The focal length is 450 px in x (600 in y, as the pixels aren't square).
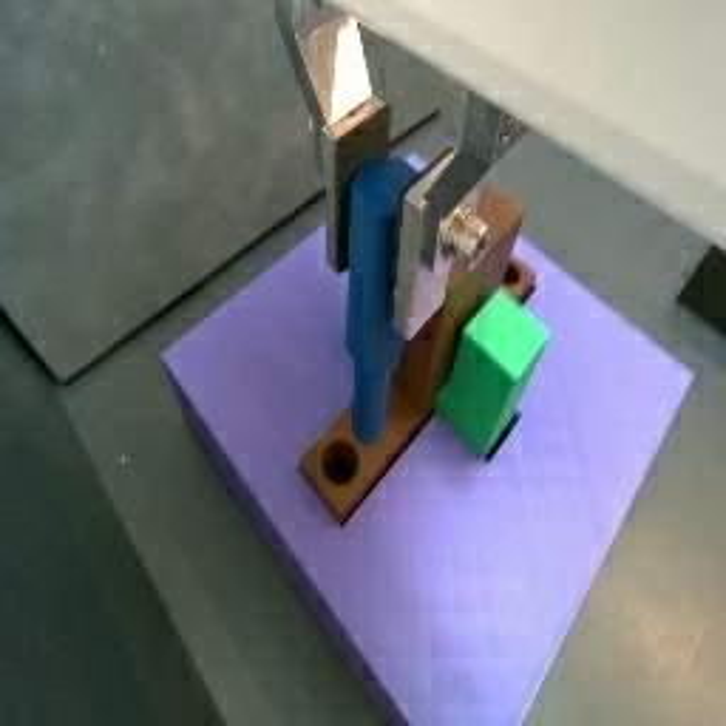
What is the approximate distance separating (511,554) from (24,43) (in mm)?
374

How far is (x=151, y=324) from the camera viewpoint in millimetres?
341

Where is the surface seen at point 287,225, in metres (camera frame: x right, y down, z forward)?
(-0.060, -0.095, 0.399)

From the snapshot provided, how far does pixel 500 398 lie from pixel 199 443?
0.195 m

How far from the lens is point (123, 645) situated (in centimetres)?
19.6

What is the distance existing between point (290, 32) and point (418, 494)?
168 mm

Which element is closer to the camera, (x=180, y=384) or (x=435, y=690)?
(x=435, y=690)

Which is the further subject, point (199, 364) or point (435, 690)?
point (199, 364)

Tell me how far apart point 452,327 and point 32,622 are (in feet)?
0.616

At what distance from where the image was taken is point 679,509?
28.6 cm

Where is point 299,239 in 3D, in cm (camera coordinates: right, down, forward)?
(-4.9, -8.4, 39.1)

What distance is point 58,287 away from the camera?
304 millimetres

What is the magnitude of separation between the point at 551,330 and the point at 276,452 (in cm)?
18.1

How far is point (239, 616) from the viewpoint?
9.72 inches

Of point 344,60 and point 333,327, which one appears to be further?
point 333,327

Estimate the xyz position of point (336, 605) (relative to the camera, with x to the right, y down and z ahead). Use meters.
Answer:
(-0.008, 0.082, 0.202)

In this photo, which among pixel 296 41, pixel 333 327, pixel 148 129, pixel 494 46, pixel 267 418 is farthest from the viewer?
pixel 148 129

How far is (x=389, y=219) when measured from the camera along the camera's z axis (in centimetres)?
12.8

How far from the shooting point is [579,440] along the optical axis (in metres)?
0.245

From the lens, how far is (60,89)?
0.297 m

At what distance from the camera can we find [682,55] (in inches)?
2.14

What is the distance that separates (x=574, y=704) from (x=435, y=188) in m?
0.230

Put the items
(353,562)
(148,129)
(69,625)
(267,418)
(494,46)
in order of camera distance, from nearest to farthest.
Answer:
1. (494,46)
2. (69,625)
3. (353,562)
4. (267,418)
5. (148,129)
